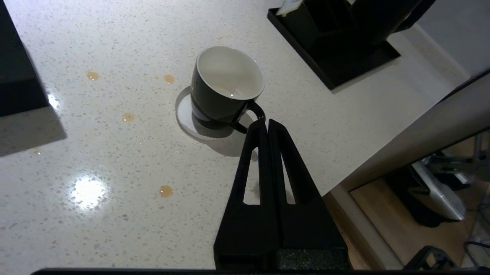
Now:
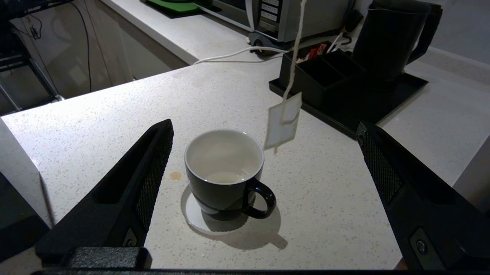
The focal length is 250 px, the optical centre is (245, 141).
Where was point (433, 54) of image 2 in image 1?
[415, 31]
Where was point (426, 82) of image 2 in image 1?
[399, 55]
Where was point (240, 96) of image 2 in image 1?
[238, 15]
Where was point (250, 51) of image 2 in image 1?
out of view
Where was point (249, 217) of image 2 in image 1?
[234, 131]
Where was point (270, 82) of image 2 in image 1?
[269, 10]
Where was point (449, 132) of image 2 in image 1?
[399, 103]
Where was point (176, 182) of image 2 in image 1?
[169, 85]
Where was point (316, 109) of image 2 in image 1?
[305, 51]
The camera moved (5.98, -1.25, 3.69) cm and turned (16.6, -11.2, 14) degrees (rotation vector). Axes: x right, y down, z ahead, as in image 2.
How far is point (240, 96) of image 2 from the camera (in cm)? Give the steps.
Same point in image 1: (238, 15)
Lens distortion: small
With the camera's turn undone = (238, 15) rotated by (-16.6, 11.2, -14) degrees = (266, 95)
Disparity in x = 266 − 240 = 26 px
Pixels from centre = 266 − 245 = 21 px
Depth = (focal length × move right − pixels from centre × move ahead) ÷ disparity = (250 × 5.98 − 21 × 3.69) ÷ 26 = (1495 − 77.49) ÷ 26 = 1417.51 ÷ 26 = 54.5 cm
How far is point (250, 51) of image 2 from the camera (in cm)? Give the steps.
Same point in image 1: out of view, so can't triangulate
Depth by eye ≈ 73.5 cm
